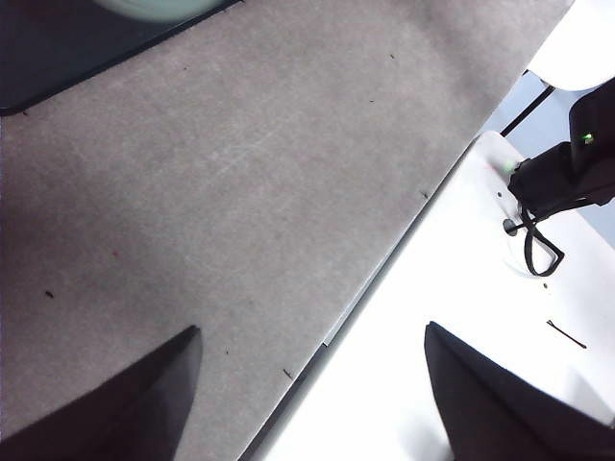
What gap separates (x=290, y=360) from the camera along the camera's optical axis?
31.2 centimetres

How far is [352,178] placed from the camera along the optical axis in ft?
1.283

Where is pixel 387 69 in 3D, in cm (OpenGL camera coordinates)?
(7.7, 17.0, -46.1)

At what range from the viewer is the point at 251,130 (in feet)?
1.180

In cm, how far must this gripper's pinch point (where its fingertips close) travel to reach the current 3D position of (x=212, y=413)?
18.9

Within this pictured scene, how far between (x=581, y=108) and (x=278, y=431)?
374 millimetres

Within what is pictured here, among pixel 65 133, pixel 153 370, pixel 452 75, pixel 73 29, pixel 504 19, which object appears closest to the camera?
pixel 153 370

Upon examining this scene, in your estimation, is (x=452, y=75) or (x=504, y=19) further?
(x=504, y=19)

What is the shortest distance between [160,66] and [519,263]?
38.7 cm

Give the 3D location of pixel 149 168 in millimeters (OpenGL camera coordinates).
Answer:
(-117, 44, -311)

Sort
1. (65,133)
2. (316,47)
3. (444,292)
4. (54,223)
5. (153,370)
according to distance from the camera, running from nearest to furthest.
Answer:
(153,370)
(54,223)
(65,133)
(444,292)
(316,47)

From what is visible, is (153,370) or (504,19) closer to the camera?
(153,370)

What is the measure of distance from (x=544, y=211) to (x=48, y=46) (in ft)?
1.519

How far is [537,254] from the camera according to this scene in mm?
473

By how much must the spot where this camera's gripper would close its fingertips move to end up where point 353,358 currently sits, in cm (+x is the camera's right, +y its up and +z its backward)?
(2.8, -6.8, -21.2)

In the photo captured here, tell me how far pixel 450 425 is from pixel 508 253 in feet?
1.275

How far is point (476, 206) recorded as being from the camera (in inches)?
17.84

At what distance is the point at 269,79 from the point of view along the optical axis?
0.385m

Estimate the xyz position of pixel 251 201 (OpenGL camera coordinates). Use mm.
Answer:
(-49, 23, -339)

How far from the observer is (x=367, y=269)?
0.367 m

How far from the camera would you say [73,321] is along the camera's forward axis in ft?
0.854

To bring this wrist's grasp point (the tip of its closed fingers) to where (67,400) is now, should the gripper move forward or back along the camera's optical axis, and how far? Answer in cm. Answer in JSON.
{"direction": "forward", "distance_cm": 12.4}

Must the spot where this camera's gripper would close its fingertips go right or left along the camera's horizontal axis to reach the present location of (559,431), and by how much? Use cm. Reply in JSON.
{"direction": "right", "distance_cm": 3.9}

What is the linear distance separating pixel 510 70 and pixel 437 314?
0.365m

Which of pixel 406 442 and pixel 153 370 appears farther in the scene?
pixel 406 442

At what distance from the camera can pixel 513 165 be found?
1.658 feet

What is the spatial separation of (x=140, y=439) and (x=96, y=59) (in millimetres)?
308
